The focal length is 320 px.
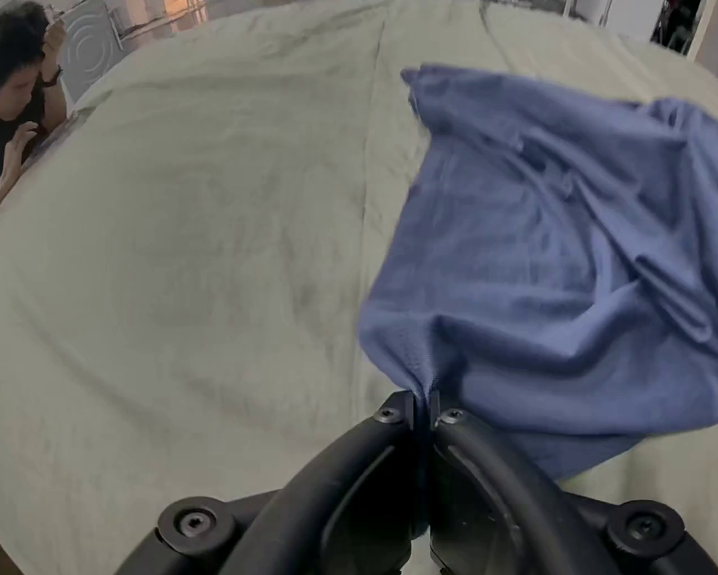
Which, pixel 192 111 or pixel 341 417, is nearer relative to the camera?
pixel 341 417

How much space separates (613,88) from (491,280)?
41.1 centimetres

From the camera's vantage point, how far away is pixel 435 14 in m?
0.453

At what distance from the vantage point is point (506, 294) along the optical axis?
0.156 meters

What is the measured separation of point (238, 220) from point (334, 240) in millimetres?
73

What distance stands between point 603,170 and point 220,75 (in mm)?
470

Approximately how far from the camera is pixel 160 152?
10.73 inches

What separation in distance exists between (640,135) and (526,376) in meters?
0.196

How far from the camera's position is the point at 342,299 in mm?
172

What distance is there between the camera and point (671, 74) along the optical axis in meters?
0.345

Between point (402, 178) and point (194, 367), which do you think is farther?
point (402, 178)

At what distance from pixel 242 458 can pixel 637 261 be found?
24.0cm

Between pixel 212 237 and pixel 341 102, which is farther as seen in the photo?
pixel 341 102

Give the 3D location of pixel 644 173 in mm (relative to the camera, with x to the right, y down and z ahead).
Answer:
(198, -78, 149)

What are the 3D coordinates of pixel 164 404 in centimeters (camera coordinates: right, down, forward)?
(-11.1, 6.6, 15.3)

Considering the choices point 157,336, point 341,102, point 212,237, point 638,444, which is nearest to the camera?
point 638,444

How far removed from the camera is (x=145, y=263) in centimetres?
20.2

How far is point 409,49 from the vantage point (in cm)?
34.1

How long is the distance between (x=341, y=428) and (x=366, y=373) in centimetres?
2.9

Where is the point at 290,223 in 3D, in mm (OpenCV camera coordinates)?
(-46, -40, 202)

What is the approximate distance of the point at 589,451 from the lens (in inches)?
4.54

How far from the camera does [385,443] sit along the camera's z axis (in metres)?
0.080

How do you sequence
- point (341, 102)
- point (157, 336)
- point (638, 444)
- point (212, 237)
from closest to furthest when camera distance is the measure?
point (638, 444), point (157, 336), point (212, 237), point (341, 102)
